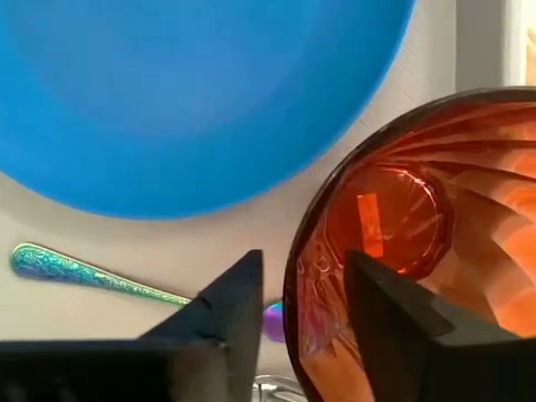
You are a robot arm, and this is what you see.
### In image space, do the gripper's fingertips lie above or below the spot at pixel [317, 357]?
above

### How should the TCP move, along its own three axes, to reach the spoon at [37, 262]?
left 0.140 m, down 0.045 m and forward 0.076 m

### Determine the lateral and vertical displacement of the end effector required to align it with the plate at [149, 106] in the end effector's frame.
left 0.074 m and up 0.036 m

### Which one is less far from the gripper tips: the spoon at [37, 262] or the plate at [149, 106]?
the plate

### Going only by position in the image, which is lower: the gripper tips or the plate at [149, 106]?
the gripper tips

